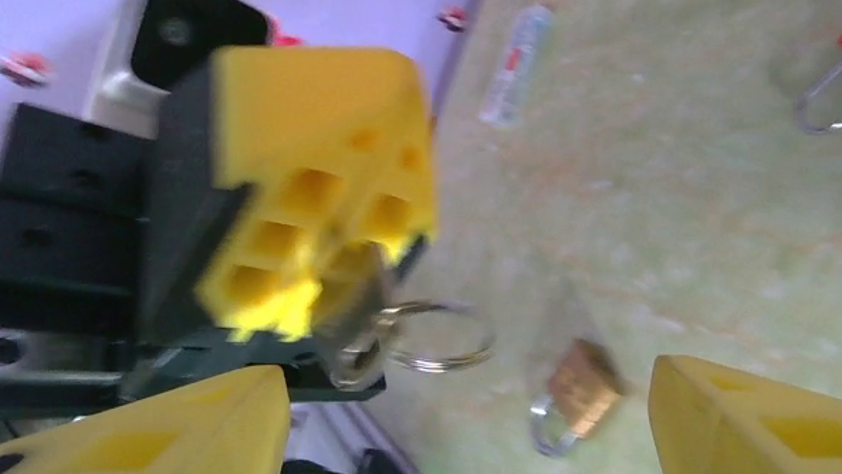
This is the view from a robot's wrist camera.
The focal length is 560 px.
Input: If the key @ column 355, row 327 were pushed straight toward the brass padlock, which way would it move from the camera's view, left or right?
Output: right
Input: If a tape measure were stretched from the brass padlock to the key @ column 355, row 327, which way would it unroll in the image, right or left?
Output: left
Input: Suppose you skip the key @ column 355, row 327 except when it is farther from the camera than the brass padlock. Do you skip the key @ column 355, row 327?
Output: yes
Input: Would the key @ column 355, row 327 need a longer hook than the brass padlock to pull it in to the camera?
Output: no
